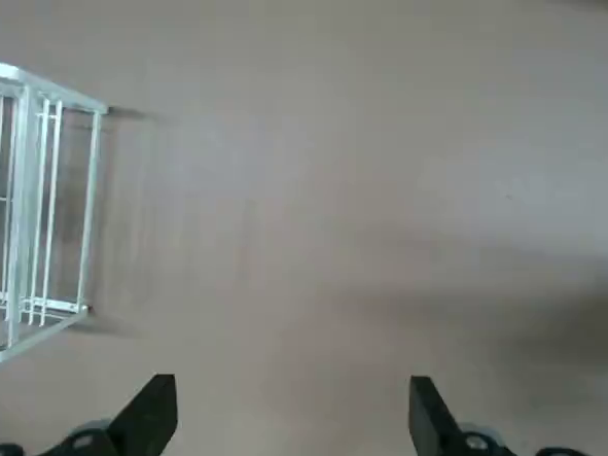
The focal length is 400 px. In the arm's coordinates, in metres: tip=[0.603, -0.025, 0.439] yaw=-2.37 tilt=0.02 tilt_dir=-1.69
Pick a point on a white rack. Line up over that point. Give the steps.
White rack: at (30, 133)
Where the gripper would land: (310, 253)
Offset right in the picture ≈ -0.298 m
Offset up in the picture ≈ 0.148 m
Picture right, in the arm's axes = (cos(yaw), sin(yaw)) = (cos(-2.37), sin(-2.37)) = (-0.717, -0.697)
Picture up, in the arm's axes = (-sin(yaw), cos(yaw)) = (0.697, -0.717)
Move = offset right · picture right + offset up · picture up = -0.298 · (-0.717, -0.697) + 0.148 · (0.697, -0.717) = (0.317, 0.102) m
Goal = tip + move = (0.603, -0.025) + (0.317, 0.102) = (0.920, 0.077) m
Length of the move = √(0.317² + 0.102²) = 0.333 m
Lined up before the move (within 0.02 m)? 0.333 ≥ 0.02, so no
